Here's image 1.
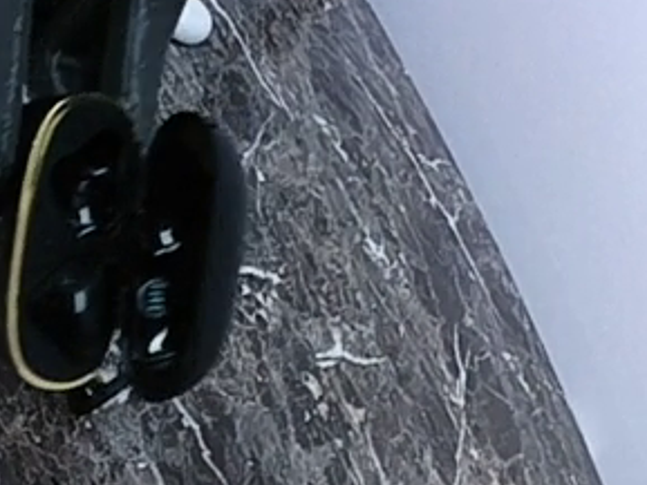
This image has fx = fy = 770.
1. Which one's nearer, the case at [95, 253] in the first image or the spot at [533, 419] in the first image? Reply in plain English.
Of the case at [95, 253] in the first image and the spot at [533, 419] in the first image, the lower depth value goes to the case at [95, 253] in the first image.
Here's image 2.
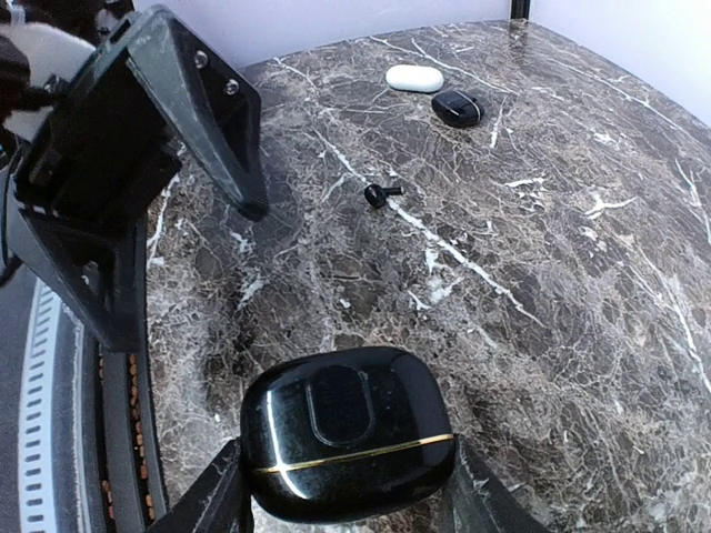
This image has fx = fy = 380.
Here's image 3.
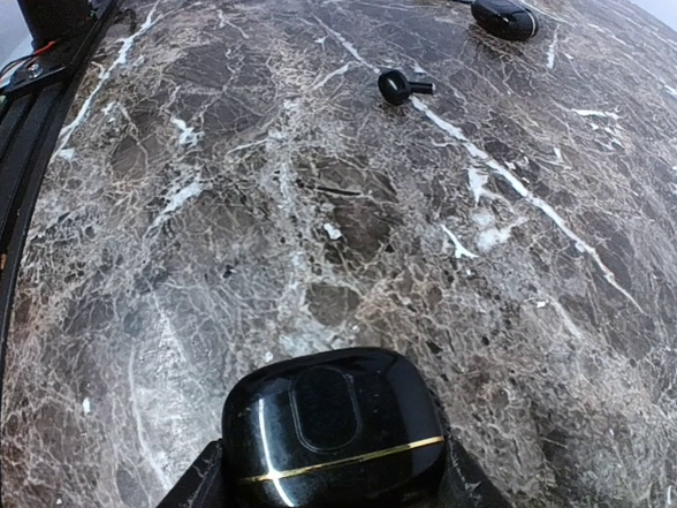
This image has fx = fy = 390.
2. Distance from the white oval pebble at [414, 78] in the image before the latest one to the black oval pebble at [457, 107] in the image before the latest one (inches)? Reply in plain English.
From the black oval pebble at [457, 107] in the image before the latest one to the white oval pebble at [414, 78] in the image before the latest one it is 3.4 in.
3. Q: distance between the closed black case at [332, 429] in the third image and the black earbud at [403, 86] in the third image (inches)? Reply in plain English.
As the crow flies, the closed black case at [332, 429] in the third image to the black earbud at [403, 86] in the third image is 6.5 in.
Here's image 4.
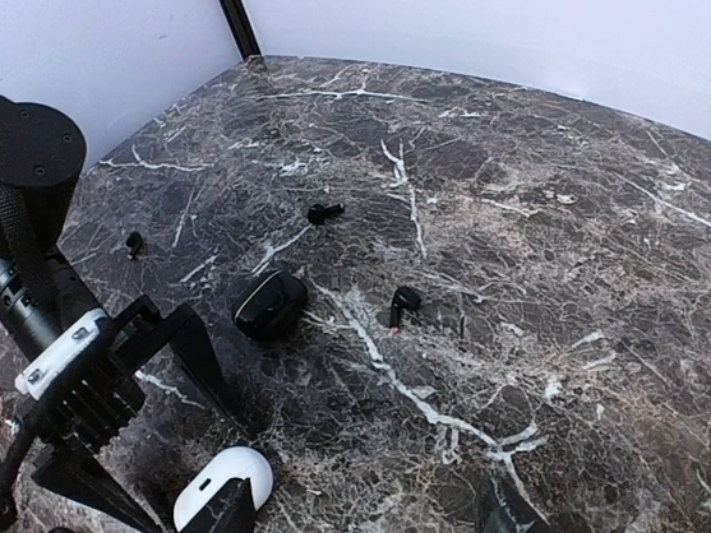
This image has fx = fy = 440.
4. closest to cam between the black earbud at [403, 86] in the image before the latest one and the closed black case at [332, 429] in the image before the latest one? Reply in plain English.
Between the black earbud at [403, 86] in the image before the latest one and the closed black case at [332, 429] in the image before the latest one, the one more in the foreground is the closed black case.
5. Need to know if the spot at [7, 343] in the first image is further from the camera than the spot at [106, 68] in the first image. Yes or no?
No.
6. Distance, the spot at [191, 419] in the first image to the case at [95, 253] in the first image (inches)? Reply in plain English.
Straight-line distance, the spot at [191, 419] in the first image to the case at [95, 253] in the first image: 8.6 in.
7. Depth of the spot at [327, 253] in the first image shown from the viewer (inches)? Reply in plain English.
The camera is separated from the spot at [327, 253] in the first image shown by 19.6 in.
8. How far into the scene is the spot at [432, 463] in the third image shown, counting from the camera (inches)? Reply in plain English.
From the lens, the spot at [432, 463] in the third image shown is about 3.1 in away.
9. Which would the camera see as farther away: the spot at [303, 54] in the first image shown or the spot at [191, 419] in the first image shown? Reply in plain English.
Looking at the spot at [303, 54] in the first image shown and the spot at [191, 419] in the first image shown, the one further back is the spot at [303, 54] in the first image shown.
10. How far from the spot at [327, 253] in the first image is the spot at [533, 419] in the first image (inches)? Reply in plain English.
As the crow flies, the spot at [533, 419] in the first image to the spot at [327, 253] in the first image is 9.8 in.
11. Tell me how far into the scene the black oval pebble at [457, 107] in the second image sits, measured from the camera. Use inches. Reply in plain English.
Relative to the camera, the black oval pebble at [457, 107] in the second image sits at a depth of 13.3 in.
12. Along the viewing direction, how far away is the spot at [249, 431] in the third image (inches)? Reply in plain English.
The spot at [249, 431] in the third image has a depth from the camera of 3.3 in.
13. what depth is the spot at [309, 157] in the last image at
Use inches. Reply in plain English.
From the lens, the spot at [309, 157] in the last image is about 17.3 in away.
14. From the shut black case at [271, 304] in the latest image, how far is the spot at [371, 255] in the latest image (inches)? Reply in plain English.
As the crow flies, the shut black case at [271, 304] in the latest image to the spot at [371, 255] in the latest image is 3.4 in.
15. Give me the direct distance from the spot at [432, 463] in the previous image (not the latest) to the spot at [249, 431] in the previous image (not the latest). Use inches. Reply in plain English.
Between the spot at [432, 463] in the previous image (not the latest) and the spot at [249, 431] in the previous image (not the latest), the distance is 1.7 in.
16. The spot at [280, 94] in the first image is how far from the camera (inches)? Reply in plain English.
Measured from the camera, the spot at [280, 94] in the first image is 22.2 in away.
